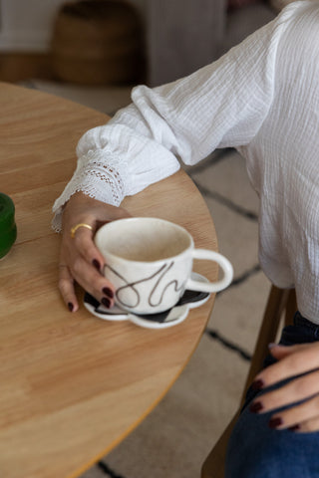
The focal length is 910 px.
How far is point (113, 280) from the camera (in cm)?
83.8
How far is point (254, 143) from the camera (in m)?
1.108
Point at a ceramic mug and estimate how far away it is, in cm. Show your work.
Location: (154, 263)
Edges: (97, 246), (228, 284)
Size in the image = sqrt((228 - 97)^2 + (284 - 246)^2) = 136 px
Actual size: about 12.8 cm
Distance from the camera = focal length * actual size / size in the image = 910 * 12.8 / 136 = 85.6 cm
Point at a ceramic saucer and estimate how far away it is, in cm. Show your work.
Location: (152, 318)
Edges: (91, 313), (208, 298)
Size in the image = sqrt((208 - 91)^2 + (313 - 298)^2) = 118 px
Actual size: about 11.3 cm
Distance from the camera = focal length * actual size / size in the image = 910 * 11.3 / 118 = 87.1 cm
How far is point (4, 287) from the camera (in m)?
0.898
